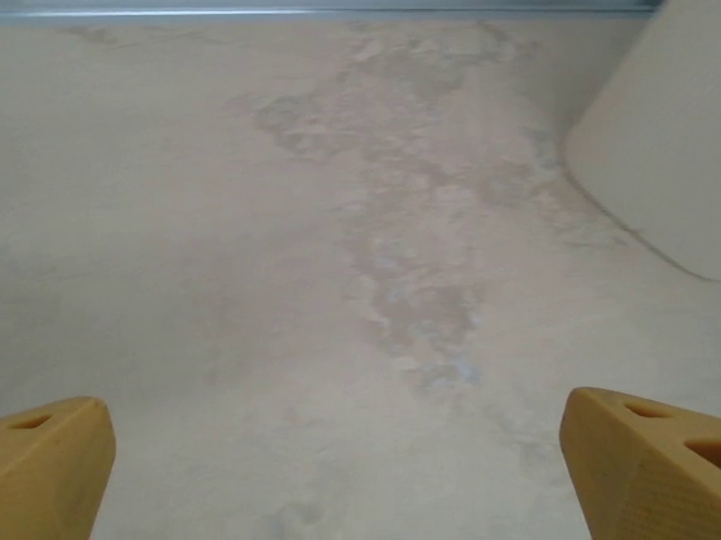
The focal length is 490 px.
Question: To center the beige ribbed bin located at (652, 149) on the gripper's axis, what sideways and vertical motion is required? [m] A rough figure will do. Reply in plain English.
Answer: You'd move 0.26 m to the right and 0.04 m down.

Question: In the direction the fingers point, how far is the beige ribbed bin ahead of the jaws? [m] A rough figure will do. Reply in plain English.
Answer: 0.32 m forward.

